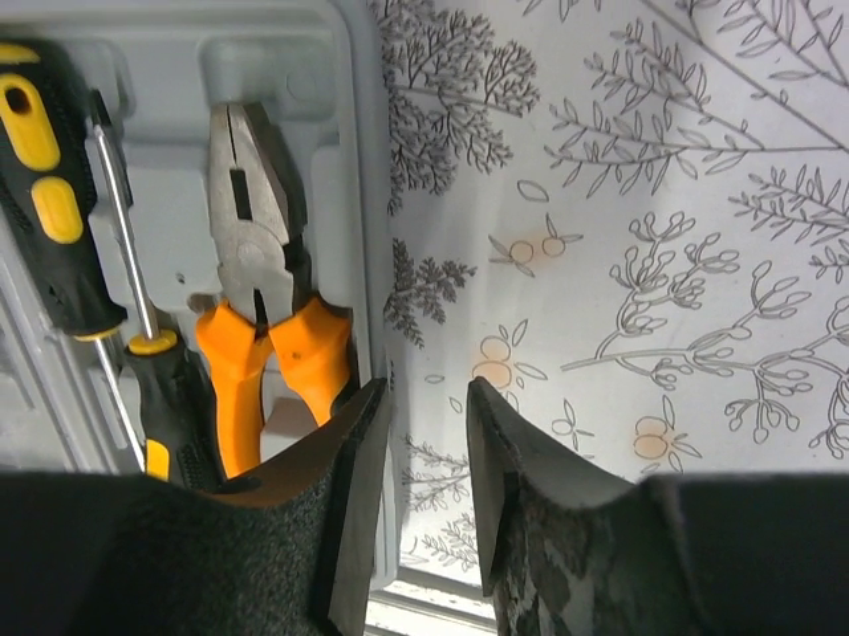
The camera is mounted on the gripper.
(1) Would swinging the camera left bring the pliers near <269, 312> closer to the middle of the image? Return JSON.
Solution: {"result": "yes"}
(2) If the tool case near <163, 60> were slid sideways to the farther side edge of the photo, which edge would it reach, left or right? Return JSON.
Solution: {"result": "right"}
